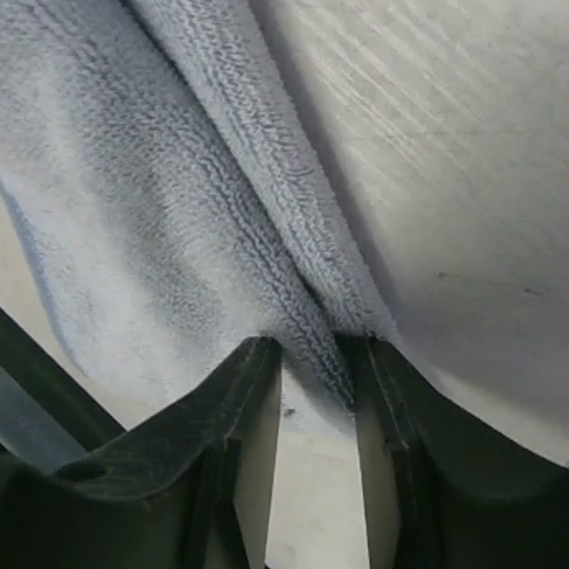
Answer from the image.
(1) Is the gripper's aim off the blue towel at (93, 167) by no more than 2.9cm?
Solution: No
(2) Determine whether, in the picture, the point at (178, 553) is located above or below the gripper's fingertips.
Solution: Below
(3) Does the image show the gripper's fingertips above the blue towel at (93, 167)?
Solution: No
